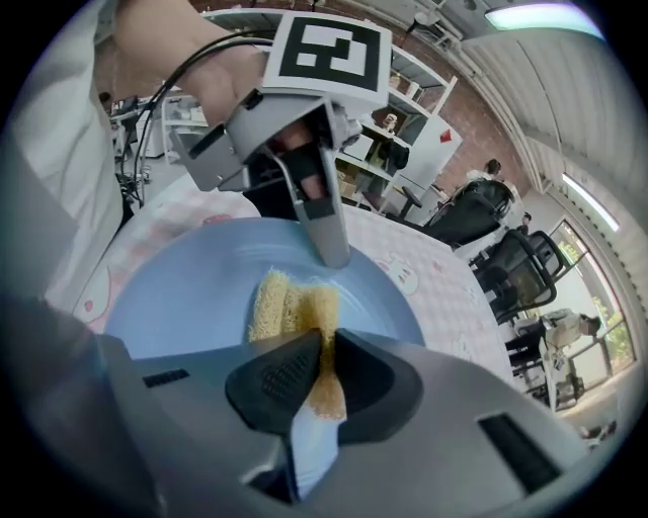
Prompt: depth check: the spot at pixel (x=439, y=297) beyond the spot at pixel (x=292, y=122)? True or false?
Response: true

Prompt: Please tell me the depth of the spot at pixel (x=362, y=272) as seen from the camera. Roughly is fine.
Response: 0.14m

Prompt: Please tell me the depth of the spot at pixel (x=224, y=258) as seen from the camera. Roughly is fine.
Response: 0.11m

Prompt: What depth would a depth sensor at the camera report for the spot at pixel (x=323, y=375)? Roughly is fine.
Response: 0.09m

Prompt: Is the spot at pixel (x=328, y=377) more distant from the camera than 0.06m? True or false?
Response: true

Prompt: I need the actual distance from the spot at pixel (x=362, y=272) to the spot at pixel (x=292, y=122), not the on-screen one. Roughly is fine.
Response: 0.13m

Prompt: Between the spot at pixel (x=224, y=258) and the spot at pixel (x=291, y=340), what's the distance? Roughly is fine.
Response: 0.08m

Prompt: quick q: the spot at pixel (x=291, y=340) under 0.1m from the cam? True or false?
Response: true

